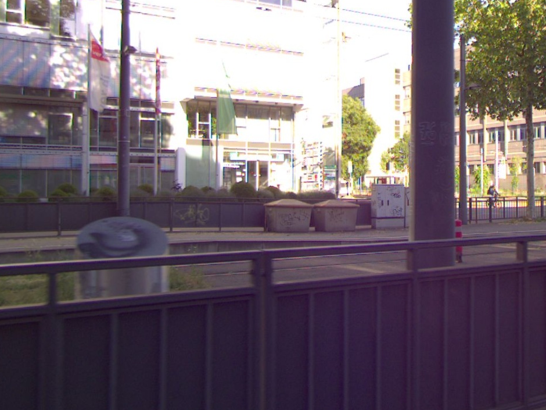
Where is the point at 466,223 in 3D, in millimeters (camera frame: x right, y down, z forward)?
(6759, 649, 19350)

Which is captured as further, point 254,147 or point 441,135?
point 254,147

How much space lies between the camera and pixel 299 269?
32.8 ft

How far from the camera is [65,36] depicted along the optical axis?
120 ft

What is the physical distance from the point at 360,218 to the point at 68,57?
980 inches

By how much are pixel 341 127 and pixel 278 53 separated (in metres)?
17.6

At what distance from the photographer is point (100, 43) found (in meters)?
37.7

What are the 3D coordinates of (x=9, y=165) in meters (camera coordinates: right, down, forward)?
(-15.74, -2.40, 37.60)

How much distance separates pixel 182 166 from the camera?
40917 mm

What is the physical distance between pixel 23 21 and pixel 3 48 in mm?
1939

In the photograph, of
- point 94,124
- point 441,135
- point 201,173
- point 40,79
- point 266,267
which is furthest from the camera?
point 94,124

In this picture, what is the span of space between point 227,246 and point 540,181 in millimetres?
71174

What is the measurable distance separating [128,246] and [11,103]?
29.3 metres

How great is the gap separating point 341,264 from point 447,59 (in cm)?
751

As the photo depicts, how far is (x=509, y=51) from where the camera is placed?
19.3 m

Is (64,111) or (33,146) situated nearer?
(33,146)

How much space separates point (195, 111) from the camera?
41.7 meters

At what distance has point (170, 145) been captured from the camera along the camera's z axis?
41169 millimetres

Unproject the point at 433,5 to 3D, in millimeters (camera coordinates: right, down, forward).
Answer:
(1021, -1221, 3483)

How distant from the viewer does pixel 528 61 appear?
20329mm

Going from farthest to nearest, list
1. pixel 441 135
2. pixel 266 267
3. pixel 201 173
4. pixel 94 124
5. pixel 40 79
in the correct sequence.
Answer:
pixel 94 124, pixel 201 173, pixel 40 79, pixel 266 267, pixel 441 135

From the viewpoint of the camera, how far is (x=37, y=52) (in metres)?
36.1

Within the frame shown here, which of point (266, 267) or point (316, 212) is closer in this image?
point (266, 267)
